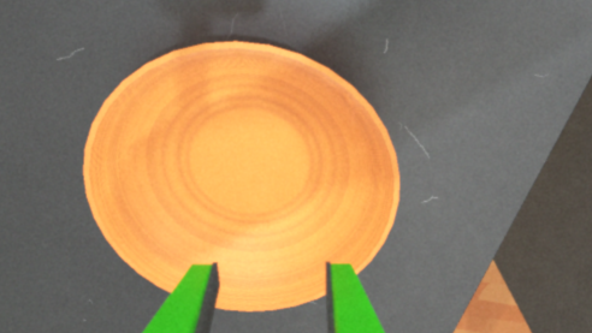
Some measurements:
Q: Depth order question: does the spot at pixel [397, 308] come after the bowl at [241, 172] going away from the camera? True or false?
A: True
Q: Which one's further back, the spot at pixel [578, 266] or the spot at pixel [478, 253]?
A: spot at pixel [578, 266]
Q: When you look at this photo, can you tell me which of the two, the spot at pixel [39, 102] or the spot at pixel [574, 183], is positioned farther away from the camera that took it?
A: spot at pixel [574, 183]
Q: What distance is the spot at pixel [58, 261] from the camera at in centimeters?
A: 35.6
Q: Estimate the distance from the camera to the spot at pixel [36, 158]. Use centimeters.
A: 31.5
